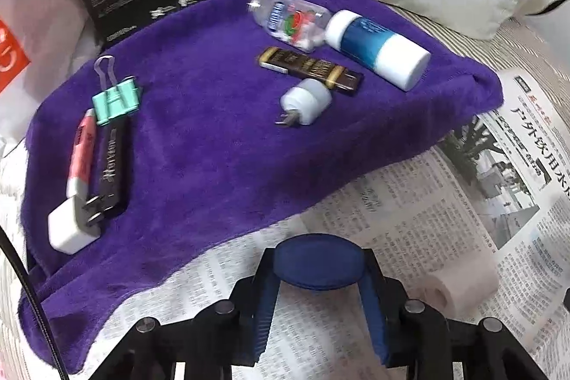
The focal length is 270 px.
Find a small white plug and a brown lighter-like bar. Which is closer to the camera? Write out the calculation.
Small white plug: pixel (305, 102), depth ≈ 15.1 cm
Brown lighter-like bar: pixel (309, 67), depth ≈ 17.8 cm
Comparison: 15.1 < 17.8
Closer: small white plug
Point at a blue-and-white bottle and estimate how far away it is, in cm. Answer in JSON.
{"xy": [376, 50], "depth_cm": 16.6}
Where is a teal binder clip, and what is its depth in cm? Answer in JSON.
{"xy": [116, 100], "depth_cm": 16.2}
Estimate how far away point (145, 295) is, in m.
0.122
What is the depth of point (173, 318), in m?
0.119
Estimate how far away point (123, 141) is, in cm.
15.1
